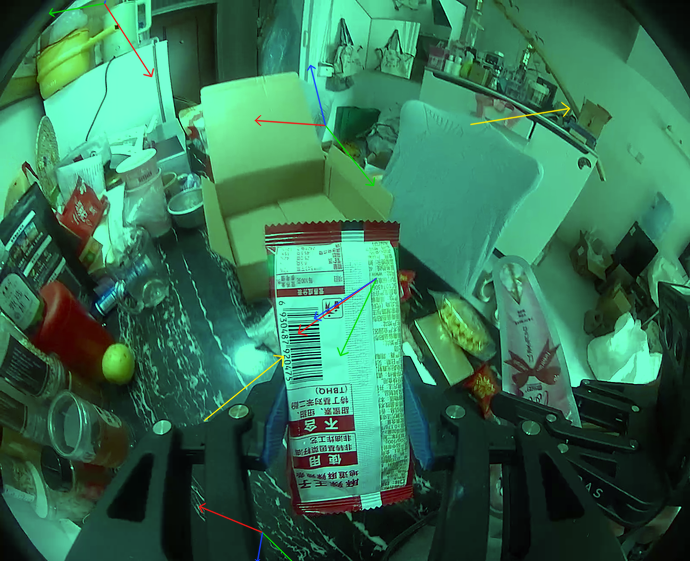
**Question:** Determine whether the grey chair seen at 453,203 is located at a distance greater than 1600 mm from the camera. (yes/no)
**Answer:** no

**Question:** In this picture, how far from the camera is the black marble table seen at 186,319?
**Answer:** Measured from the camera, the black marble table seen at 186,319 is 353 mm away.

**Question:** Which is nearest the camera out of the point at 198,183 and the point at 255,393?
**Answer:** Looking at the point at 198,183 and the point at 255,393, the camera sits closer to the point at 255,393.

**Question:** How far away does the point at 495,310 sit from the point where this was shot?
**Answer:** The point at 495,310 lies at roughly 1328 mm from the camera.

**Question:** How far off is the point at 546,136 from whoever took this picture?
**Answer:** As far as I can tell, the point at 546,136 is 904 mm from the camera.

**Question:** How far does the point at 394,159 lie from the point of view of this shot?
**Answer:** The photo places the point at 394,159 at a depth of 721 mm.

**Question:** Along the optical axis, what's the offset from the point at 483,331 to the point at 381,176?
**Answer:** Taking the point at 483,331 as the reference, the point at 381,176 is farther away by 1182 mm.

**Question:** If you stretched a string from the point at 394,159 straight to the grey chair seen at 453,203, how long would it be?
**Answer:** Between the point at 394,159 and the grey chair seen at 453,203, the distance is 225 mm.

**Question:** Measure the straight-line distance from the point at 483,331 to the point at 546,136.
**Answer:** The actual distance between the point at 483,331 and the point at 546,136 is close to 1350 mm.

